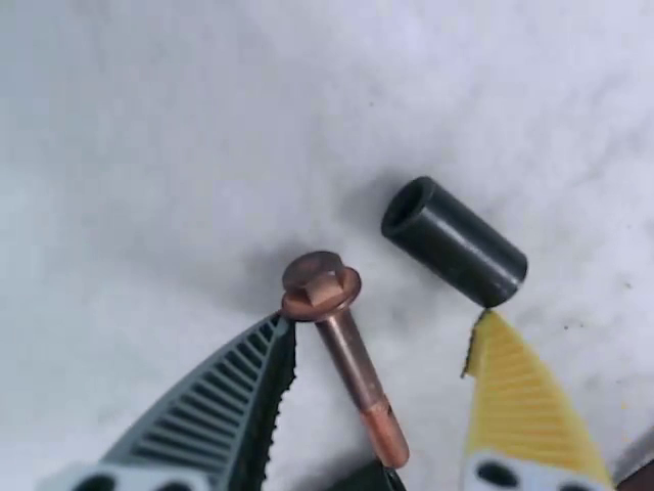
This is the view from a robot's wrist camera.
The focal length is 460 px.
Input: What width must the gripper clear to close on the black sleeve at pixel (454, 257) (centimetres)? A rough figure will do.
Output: About 2 centimetres across.
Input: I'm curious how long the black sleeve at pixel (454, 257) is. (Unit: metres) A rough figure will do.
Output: About 0.04 metres, I think.
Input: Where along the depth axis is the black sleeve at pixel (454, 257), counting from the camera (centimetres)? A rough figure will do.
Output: It's 11 centimetres away.
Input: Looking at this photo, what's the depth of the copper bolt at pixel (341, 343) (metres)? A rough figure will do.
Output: Roughly 0.12 metres.
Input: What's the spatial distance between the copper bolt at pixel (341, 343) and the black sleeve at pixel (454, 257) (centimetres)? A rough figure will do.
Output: Estimated: 4 centimetres.
